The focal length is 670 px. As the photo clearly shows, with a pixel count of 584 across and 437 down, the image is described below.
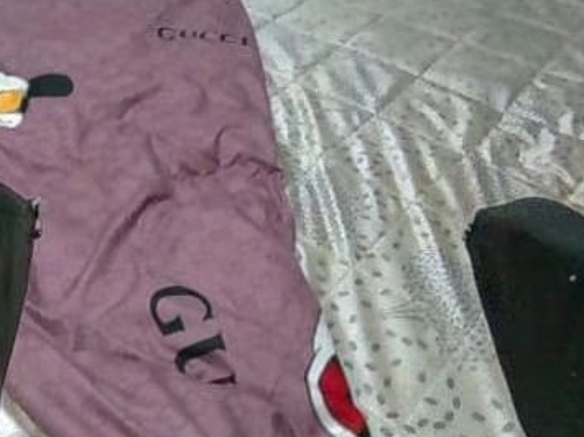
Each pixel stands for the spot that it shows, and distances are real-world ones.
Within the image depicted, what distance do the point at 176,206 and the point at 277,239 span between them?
3.49 inches

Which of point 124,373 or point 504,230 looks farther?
point 124,373

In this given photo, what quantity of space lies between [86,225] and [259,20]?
15.70 inches

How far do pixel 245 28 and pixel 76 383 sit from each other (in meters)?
0.52

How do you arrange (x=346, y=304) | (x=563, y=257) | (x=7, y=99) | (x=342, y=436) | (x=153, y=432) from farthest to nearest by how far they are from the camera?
(x=7, y=99) > (x=346, y=304) > (x=342, y=436) > (x=153, y=432) > (x=563, y=257)

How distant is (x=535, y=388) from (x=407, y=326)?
0.44 meters

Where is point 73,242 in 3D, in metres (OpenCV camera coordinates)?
(-0.173, 0.019, 0.516)

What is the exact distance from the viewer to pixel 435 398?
1.594 feet

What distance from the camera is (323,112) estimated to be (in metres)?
0.70

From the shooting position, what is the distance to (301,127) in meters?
0.68

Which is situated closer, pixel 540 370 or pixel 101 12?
pixel 540 370

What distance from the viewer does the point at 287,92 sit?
717 millimetres

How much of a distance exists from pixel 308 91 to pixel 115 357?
1.336ft

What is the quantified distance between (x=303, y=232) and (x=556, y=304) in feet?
1.63

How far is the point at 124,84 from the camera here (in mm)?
665

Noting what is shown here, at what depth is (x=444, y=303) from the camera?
0.54 m

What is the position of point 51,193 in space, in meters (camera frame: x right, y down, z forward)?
(-0.204, -0.021, 0.552)

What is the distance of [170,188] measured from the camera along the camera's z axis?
56.8 cm

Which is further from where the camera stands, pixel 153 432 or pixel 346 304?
pixel 346 304

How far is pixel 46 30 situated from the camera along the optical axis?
0.73m

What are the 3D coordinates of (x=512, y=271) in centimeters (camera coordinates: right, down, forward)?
(2.9, 0.7, 9.7)

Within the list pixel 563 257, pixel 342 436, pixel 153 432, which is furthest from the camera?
pixel 342 436

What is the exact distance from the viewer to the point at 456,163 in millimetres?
662
